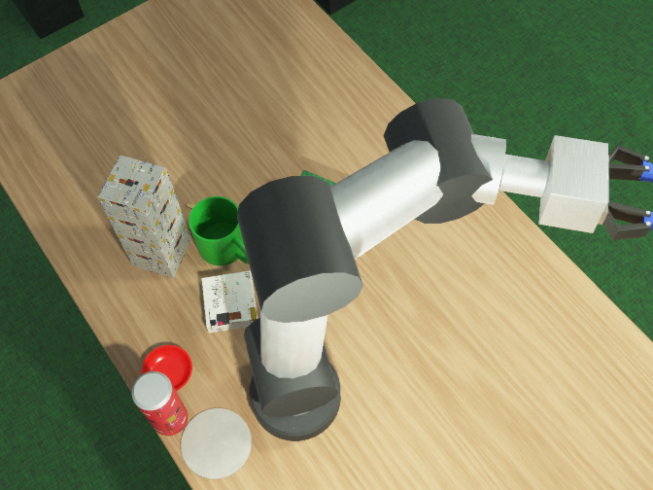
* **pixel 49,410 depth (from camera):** 2032 millimeters.
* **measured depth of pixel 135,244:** 1211 millimeters.
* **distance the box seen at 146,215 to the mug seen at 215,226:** 225 millimeters.
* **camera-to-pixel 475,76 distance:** 2496 millimeters.
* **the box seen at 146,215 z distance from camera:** 1107 millimeters.
